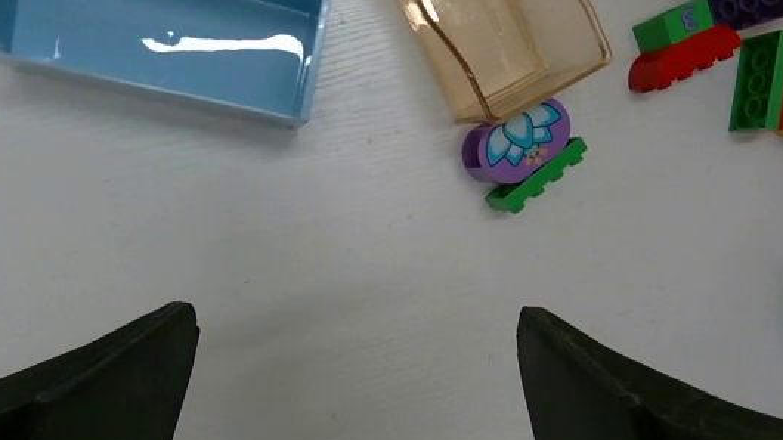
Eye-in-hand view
1. Which way is the small green lego at (758, 92) from the gripper, left or right?
Pretty sure it's right.
2. Along the tool's pointing axis, how far past the tip is the small green lego at (758, 92)?
Estimated 0.250 meters.
